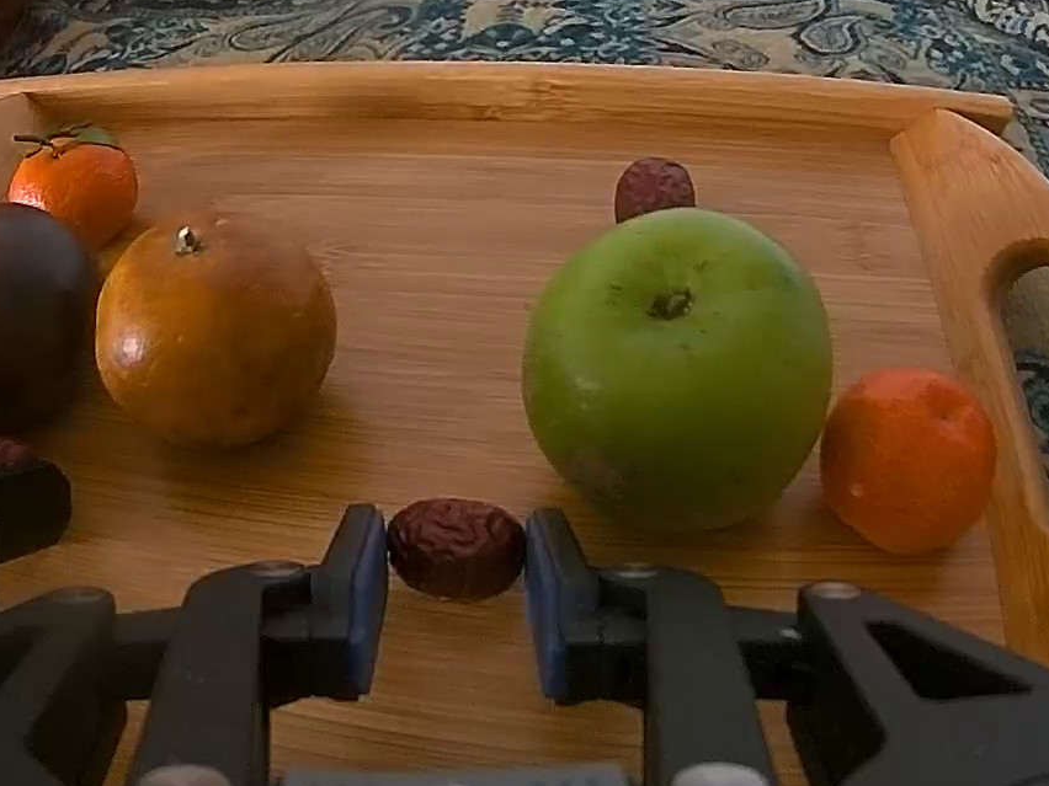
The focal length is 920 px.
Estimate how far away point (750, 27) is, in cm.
37.2
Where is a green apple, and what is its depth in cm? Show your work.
Position in the image: (675, 357)
Edge pixels: (582, 491), (779, 245)
Apparent span = sqrt((779 - 582)^2 + (491 - 245)^2) = 315 px
Real span: about 5.5 cm
Distance from the camera = focal length * real span / apparent span = 920 * 5.5 / 315 = 16.1 cm
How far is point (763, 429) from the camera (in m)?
0.15
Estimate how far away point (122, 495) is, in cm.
19.7
